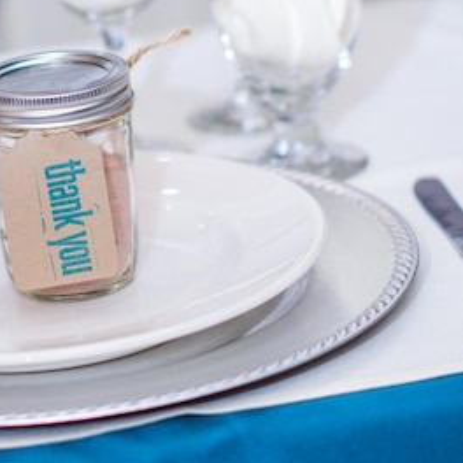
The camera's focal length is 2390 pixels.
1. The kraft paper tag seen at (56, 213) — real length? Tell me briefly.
6.9 cm or so.
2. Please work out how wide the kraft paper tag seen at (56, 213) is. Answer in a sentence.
I'd estimate 4.8 cm.
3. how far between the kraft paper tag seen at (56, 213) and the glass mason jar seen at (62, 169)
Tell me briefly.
About 2.1 cm, straight-line.
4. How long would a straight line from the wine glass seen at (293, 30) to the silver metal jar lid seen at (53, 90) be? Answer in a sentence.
I'd say 21.6 cm.
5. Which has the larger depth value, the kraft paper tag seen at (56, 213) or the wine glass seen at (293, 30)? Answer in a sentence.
The wine glass is further away.
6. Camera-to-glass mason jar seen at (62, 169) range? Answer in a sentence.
The depth is 107.5 cm.
